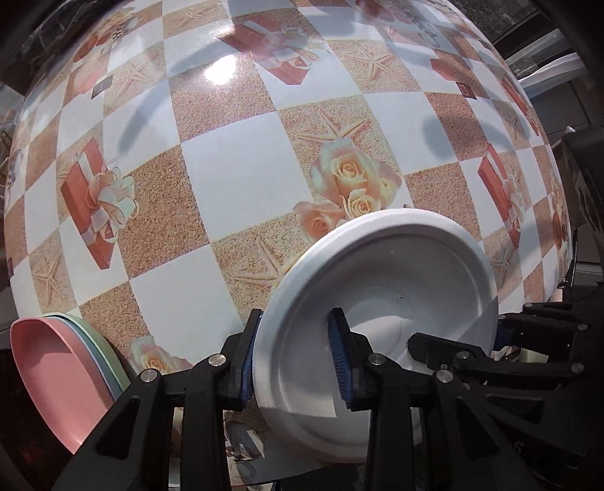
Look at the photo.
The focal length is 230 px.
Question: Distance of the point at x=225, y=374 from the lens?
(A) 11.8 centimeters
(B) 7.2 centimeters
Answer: (B)

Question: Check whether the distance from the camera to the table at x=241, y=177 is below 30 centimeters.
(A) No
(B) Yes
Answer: (B)

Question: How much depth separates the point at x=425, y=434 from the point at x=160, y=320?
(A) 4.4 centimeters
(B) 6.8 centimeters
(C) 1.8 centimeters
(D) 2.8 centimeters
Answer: (B)

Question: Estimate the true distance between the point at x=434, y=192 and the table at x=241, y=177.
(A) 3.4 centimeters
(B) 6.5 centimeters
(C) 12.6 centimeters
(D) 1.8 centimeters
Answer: (C)

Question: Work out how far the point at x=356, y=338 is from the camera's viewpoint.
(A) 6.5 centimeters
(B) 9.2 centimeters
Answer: (B)

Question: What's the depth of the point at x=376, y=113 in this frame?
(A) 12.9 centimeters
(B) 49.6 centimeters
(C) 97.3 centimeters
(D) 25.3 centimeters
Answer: (A)

